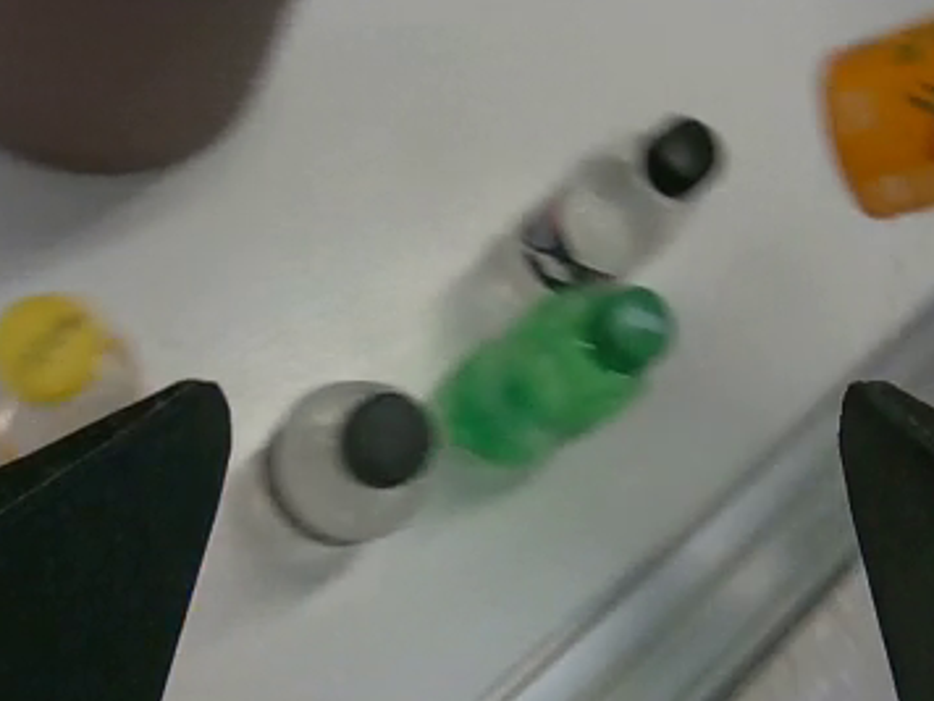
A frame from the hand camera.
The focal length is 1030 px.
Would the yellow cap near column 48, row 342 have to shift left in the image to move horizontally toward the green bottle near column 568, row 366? no
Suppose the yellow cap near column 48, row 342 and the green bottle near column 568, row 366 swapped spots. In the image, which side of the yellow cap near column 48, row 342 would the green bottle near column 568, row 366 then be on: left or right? left
